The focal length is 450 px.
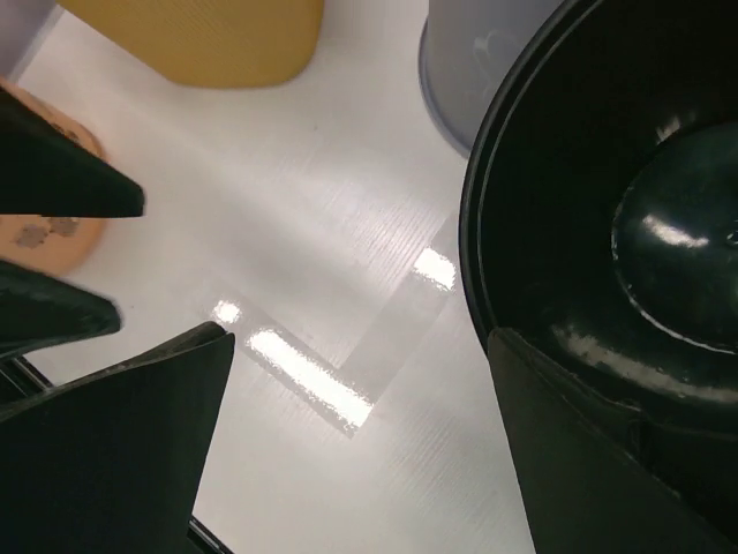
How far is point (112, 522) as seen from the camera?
0.266 feet

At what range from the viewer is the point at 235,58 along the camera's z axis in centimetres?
43.1

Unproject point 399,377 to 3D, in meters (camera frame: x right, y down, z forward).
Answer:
(0.033, 0.102, 0.443)

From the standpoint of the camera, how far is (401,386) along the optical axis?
442 millimetres

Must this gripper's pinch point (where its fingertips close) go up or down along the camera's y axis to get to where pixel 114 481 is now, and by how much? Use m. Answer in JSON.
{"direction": "down", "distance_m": 0.019}

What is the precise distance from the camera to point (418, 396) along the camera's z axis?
1.438 feet

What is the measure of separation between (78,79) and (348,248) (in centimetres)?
38.9

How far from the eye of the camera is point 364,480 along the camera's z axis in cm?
44.2

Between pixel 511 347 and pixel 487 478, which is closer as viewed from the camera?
pixel 511 347

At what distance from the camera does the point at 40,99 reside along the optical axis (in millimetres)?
528

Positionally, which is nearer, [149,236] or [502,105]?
[502,105]

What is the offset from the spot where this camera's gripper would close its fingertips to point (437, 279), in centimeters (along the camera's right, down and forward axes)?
(7.2, -1.2, 29.3)

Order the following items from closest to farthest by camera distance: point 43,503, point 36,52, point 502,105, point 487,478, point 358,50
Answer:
point 43,503 < point 502,105 < point 487,478 < point 358,50 < point 36,52

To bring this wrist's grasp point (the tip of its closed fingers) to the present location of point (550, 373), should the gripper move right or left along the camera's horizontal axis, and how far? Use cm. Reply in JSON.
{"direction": "right", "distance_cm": 4.5}

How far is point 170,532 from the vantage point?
0.343 ft

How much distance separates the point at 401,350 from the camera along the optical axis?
444mm

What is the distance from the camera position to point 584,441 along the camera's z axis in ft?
0.282

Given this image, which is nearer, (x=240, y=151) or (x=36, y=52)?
(x=240, y=151)

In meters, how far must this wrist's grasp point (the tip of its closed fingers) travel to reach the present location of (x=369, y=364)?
0.308

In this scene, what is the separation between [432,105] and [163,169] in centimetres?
30.2

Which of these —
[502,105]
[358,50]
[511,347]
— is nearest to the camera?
[511,347]

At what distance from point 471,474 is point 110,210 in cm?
37.7

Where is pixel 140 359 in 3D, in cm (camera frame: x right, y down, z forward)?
(-5.3, 2.0, 10.5)

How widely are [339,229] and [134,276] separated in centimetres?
23.8

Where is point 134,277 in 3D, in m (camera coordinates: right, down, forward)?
(-0.257, 0.004, 0.500)

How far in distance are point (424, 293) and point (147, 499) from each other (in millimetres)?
366

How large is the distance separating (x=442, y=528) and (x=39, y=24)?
73.0cm
